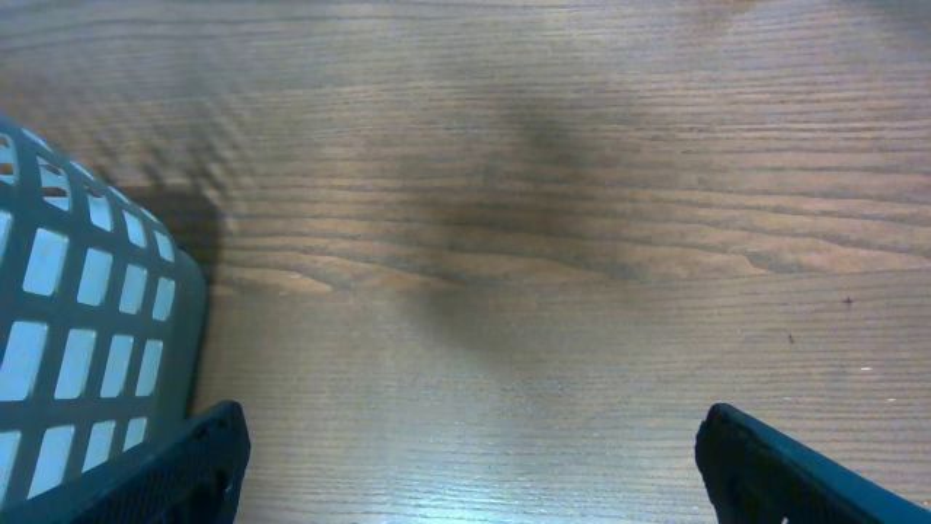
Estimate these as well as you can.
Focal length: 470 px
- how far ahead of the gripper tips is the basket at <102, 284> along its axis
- 9.7 centimeters
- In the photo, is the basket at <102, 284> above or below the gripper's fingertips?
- above
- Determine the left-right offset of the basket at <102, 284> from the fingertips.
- 15.0 centimeters to the left
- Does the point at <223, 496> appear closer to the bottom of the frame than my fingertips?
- yes
